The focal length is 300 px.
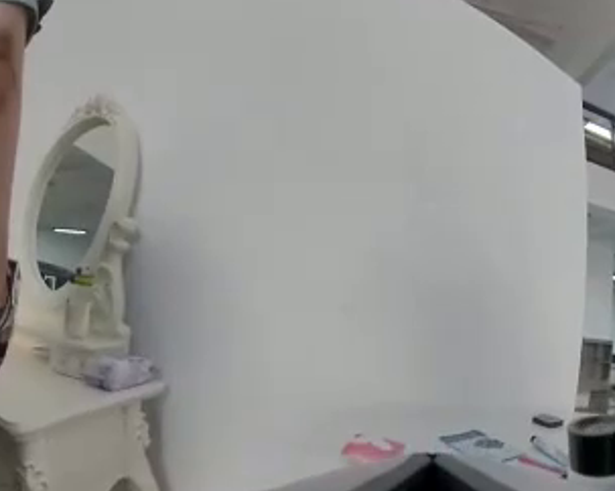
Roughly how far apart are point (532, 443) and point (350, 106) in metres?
1.04

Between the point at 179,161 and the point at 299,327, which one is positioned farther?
the point at 179,161

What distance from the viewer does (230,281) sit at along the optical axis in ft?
2.88

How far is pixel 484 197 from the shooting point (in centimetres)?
80.4

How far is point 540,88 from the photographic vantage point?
878mm

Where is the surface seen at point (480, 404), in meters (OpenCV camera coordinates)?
(0.446, 0.435, 0.665)

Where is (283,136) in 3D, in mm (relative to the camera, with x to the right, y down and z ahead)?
(-80, -318, 955)

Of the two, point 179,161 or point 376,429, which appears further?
point 179,161

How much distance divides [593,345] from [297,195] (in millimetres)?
3932

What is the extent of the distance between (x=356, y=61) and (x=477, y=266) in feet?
2.55

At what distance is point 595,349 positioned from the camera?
2.43 m

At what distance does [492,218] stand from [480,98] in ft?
1.43

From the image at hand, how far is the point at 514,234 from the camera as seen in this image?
2.495 ft

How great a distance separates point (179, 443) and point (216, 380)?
8.98 inches

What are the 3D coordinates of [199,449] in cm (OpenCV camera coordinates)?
(-34.3, 54.1, 79.0)

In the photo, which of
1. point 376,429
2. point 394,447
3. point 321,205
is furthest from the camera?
point 321,205

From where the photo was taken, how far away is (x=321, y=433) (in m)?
0.74

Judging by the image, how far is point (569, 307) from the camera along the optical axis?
2.203ft

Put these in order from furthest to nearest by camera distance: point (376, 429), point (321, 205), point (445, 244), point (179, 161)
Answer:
point (179, 161), point (321, 205), point (445, 244), point (376, 429)

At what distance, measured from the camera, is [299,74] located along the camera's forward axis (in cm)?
100.9

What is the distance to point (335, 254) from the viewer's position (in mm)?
840

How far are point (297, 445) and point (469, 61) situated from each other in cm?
134.5

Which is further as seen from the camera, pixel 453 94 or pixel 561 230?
pixel 453 94
